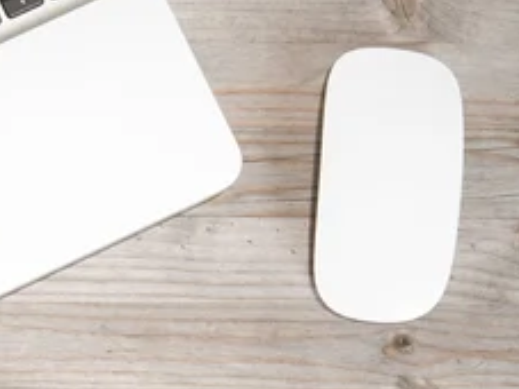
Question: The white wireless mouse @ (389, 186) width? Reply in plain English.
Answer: Around 59 mm across.

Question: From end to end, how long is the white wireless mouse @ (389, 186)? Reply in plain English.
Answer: close to 114 mm

